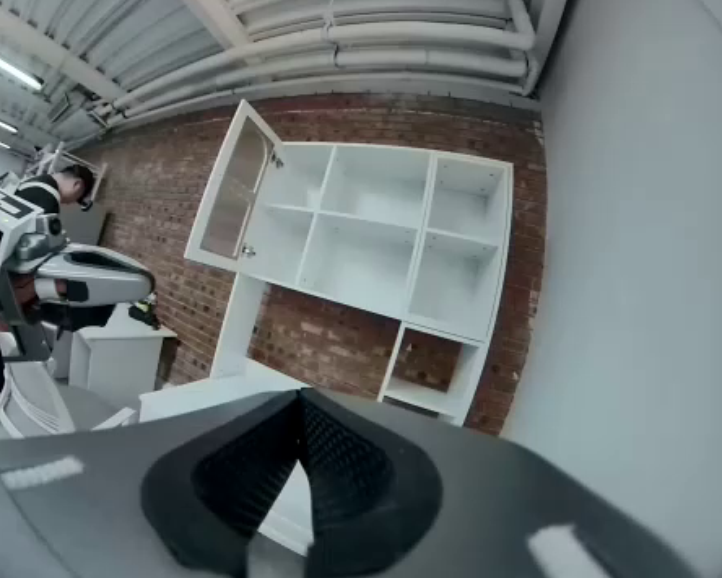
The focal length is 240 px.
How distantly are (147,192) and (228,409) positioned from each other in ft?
8.060

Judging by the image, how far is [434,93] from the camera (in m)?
1.220

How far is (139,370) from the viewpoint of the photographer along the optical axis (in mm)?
1082

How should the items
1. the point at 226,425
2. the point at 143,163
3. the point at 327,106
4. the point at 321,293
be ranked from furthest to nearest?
1. the point at 143,163
2. the point at 327,106
3. the point at 321,293
4. the point at 226,425

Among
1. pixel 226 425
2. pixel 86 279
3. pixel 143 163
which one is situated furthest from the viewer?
pixel 143 163

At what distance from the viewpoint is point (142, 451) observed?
0.143 ft

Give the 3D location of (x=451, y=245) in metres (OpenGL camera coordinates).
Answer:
(0.351, 0.164, -0.951)

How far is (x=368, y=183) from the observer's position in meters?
1.161

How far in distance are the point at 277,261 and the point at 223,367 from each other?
59.0cm

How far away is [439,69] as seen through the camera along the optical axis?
1.051 m

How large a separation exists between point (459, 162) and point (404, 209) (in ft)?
1.075

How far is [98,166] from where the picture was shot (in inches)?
68.95

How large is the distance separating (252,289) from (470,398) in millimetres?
1003

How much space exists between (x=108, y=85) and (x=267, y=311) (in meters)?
3.154

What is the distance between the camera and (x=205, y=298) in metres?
1.359

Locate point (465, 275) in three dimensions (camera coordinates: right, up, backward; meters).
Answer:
(0.454, 0.052, -1.069)

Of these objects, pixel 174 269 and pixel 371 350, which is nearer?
pixel 371 350

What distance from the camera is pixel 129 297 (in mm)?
145

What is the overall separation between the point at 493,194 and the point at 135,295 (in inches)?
46.08

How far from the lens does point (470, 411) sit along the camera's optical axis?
1.103m

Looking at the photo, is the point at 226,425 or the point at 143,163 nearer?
the point at 226,425

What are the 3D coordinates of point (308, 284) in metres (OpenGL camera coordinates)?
(-0.220, 0.020, -1.023)

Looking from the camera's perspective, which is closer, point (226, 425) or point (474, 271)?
point (226, 425)
